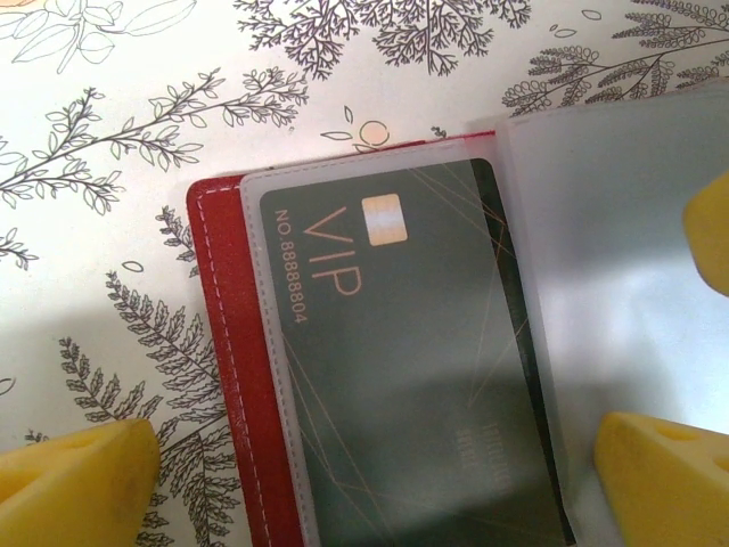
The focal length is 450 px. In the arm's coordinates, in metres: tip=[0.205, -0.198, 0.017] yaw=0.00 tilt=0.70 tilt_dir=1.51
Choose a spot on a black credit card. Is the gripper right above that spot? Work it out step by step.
Black credit card: pixel (426, 449)
Where the gripper would land: (376, 436)
Offset right in the picture: about 0.010 m
Offset up in the picture: about -0.002 m
Picture right, in the arm's axes = (cos(yaw), sin(yaw)) = (cos(0.00), sin(0.00)) = (1.000, 0.000)
Picture up, in the arm's axes = (-sin(yaw), cos(yaw)) = (0.000, 1.000)
Move = offset right * picture right + offset up * picture up = 0.010 * (1.000, 0.000) + (-0.002) * (0.000, 1.000) = (0.010, -0.002) m
New position = tip + move = (0.205, -0.198) + (0.010, -0.002) = (0.215, -0.200) m
Length of the move = sqrt(0.010^2 + (-0.002)^2) = 0.010 m
Lined up (within 0.02 m)? 0.010 < 0.02, so yes
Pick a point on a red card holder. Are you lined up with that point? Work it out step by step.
Red card holder: pixel (213, 198)
Where the gripper would land: (376, 436)
Offset right in the picture: about -0.036 m
Offset up in the picture: about 0.052 m
Picture right, in the arm's axes = (cos(yaw), sin(yaw)) = (cos(0.00), sin(0.00)) = (1.000, 0.000)
Picture up, in the arm's axes = (-sin(yaw), cos(yaw)) = (0.000, 1.000)
Move = offset right * picture right + offset up * picture up = -0.036 * (1.000, 0.000) + 0.052 * (0.000, 1.000) = (-0.036, 0.052) m
New position = tip + move = (0.205, -0.198) + (-0.036, 0.052) = (0.169, -0.146) m
Length of the move = sqrt((-0.036)^2 + 0.052^2) = 0.063 m
Lined up (within 0.02 m)? 0.063 >= 0.02, so no
